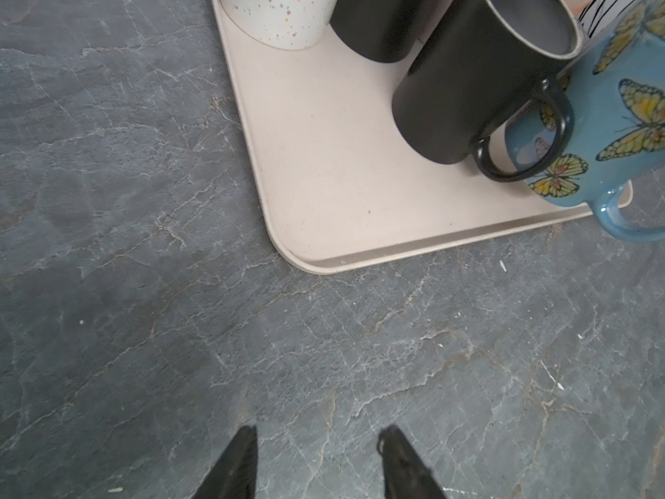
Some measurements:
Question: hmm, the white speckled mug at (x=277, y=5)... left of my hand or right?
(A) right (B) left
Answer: (B) left

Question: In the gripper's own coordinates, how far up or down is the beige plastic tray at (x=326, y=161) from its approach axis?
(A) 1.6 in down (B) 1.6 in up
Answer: (B) 1.6 in up

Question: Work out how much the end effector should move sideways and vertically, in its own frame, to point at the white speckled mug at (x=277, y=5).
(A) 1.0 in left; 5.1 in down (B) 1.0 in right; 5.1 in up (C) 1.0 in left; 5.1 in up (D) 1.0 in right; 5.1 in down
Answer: (C) 1.0 in left; 5.1 in up

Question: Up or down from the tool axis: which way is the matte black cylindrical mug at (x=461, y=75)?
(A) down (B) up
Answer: (B) up

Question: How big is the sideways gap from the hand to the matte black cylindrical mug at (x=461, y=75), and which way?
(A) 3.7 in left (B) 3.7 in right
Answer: (B) 3.7 in right

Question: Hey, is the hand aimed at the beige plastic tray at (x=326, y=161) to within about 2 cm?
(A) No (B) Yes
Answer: (A) No

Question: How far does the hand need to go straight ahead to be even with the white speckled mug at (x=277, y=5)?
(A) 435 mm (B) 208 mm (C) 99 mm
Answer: (B) 208 mm

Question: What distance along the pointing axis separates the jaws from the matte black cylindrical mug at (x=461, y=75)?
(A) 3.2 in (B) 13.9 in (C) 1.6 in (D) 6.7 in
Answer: (D) 6.7 in

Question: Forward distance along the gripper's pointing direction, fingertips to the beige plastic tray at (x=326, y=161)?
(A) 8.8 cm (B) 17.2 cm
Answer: (B) 17.2 cm

